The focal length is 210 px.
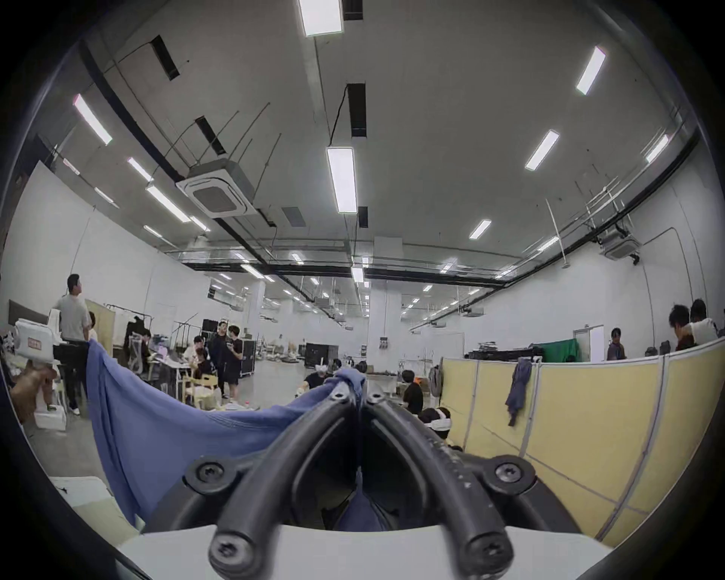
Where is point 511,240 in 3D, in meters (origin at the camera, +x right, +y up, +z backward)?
(5.308, 1.794, -6.364)

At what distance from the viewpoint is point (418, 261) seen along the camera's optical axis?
22.149 feet

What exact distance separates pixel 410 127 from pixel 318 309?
697.6cm

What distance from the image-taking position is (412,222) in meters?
6.35

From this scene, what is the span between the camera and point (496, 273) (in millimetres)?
6884

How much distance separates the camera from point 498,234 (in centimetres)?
620.1

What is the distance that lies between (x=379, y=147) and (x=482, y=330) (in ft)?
29.61

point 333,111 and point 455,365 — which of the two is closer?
point 455,365

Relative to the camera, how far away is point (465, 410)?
2.04 meters

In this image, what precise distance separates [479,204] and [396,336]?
462.4 centimetres

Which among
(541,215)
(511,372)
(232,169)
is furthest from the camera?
(541,215)

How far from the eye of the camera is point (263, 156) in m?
3.95

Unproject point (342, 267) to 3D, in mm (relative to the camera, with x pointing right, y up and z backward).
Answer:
(-629, 682, -6449)

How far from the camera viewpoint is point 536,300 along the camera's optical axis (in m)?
6.63

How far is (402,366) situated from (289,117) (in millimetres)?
7314

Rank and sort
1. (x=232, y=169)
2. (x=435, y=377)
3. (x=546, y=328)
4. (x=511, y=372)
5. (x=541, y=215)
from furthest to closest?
(x=546, y=328) → (x=541, y=215) → (x=435, y=377) → (x=232, y=169) → (x=511, y=372)

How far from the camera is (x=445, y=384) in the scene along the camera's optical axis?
273.6 cm

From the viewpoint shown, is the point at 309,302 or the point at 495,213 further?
the point at 309,302

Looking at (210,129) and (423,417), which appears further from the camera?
(210,129)

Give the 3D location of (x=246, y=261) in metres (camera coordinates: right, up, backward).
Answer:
(-4.122, 1.035, -6.815)

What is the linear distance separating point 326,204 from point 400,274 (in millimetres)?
2976

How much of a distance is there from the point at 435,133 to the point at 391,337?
551.1cm

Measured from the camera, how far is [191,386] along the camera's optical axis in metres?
2.44
